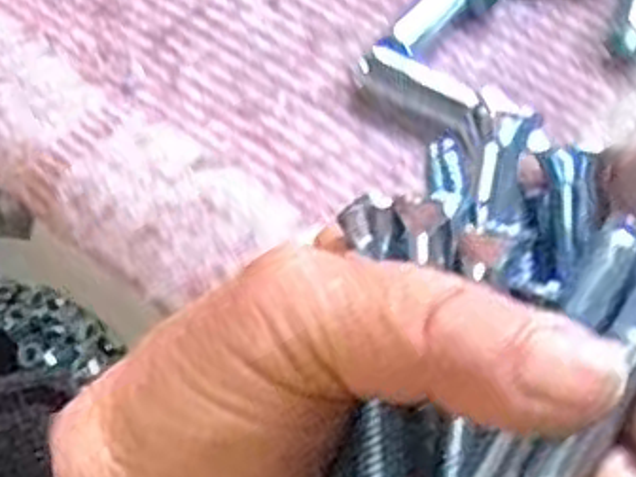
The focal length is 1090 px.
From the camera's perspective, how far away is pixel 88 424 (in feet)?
0.65

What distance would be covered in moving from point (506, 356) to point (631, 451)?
0.03m

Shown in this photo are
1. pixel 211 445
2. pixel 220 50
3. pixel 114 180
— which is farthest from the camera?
pixel 220 50

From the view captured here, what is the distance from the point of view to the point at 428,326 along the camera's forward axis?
168mm

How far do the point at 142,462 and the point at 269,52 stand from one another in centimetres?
16.4

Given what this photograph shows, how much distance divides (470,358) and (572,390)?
0.60 inches

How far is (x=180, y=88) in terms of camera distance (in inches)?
12.35

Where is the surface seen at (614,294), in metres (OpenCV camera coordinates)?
(0.047, 0.009, 0.178)

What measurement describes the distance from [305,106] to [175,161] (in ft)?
0.15

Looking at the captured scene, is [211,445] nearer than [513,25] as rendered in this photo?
Yes

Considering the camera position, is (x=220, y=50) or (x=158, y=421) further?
(x=220, y=50)

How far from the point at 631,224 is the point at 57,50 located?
7.53 inches

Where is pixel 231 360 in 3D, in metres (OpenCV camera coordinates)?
(-0.014, 0.020, 0.180)

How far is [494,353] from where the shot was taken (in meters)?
0.17

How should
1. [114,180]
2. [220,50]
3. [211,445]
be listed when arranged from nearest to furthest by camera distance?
[211,445]
[114,180]
[220,50]

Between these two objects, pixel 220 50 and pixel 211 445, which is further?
pixel 220 50

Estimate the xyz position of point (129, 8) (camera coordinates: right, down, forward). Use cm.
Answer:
(-5.8, -7.1, 33.0)

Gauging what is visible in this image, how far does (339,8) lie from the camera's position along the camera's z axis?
13.22 inches

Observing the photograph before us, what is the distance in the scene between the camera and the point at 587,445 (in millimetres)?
171

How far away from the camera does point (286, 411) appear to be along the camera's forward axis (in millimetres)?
180

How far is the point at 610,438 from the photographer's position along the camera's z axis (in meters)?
0.17

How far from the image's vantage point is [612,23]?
337mm

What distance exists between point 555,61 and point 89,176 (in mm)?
146
